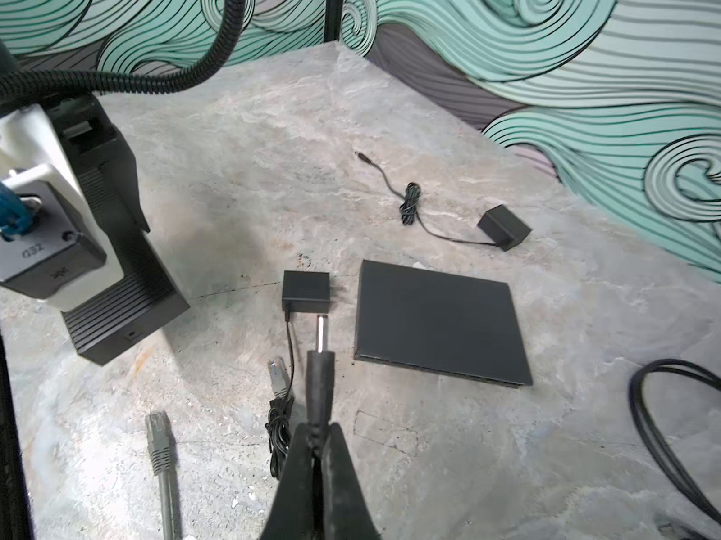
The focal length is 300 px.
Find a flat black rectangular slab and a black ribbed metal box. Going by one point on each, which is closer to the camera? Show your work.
Flat black rectangular slab: at (438, 318), depth ≈ 30.0 cm
Black ribbed metal box: at (127, 318), depth ≈ 19.8 cm
Comparison: 19.8 < 30.0
Closer to the camera: black ribbed metal box
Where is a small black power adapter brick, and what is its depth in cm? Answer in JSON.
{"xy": [305, 289], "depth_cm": 30.6}
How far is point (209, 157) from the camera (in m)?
0.455
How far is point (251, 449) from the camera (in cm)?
24.8
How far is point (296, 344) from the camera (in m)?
0.301
